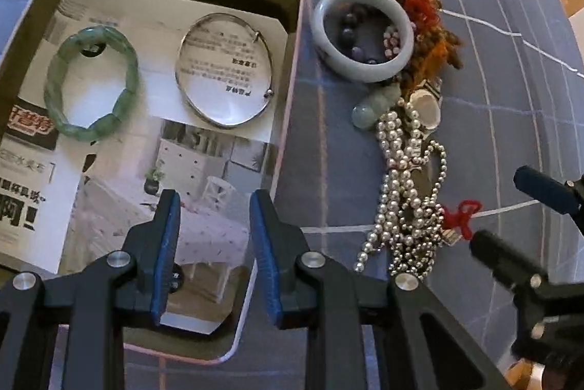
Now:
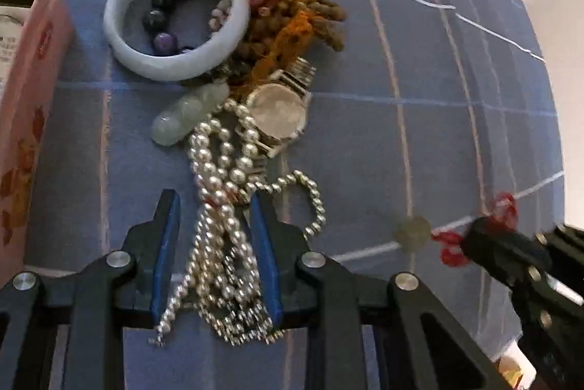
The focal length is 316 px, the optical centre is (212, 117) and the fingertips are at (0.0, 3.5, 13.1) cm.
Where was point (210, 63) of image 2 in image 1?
[393, 72]
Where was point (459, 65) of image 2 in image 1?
[525, 81]
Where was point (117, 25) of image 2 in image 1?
[325, 37]
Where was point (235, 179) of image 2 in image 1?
[408, 153]
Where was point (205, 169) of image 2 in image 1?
[394, 145]
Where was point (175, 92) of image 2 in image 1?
[363, 90]
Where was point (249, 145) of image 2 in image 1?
[415, 130]
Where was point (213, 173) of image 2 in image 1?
[399, 148]
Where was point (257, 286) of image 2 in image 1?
[421, 231]
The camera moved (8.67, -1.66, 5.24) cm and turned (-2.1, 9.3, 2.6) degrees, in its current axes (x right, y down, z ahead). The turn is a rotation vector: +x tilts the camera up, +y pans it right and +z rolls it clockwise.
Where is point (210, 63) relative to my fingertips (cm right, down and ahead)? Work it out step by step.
Match in image 1: (393, 72)
Lens distortion: too large to triangulate
Estimated depth: about 14.0 cm
Right of the camera = (x - centre x) * depth / focal length = (210 - 212) * 14.0 / 316 = -0.1 cm
Down from the camera = (y - centre y) * depth / focal length = (63 - 117) * 14.0 / 316 = -2.4 cm
From the fingertips = (right, down, depth) - fingertips = (-0.1, -2.4, 14.0) - (0.0, 3.5, 13.1) = (-0.1, -5.9, 0.9) cm
Is that point where the fingertips would close? no
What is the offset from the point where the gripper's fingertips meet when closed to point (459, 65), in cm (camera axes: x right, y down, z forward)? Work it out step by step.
Match in image 1: (525, 81)
Lens distortion: too large to triangulate
Estimated depth: about 20.9 cm
Right of the camera: about 21.4 cm
Down from the camera: about -4.5 cm
From the fingertips = (right, down, depth) - fingertips = (21.4, -4.5, 20.9) - (0.0, 3.5, 13.1) = (21.4, -8.0, 7.8) cm
Is that point where the fingertips would close? no
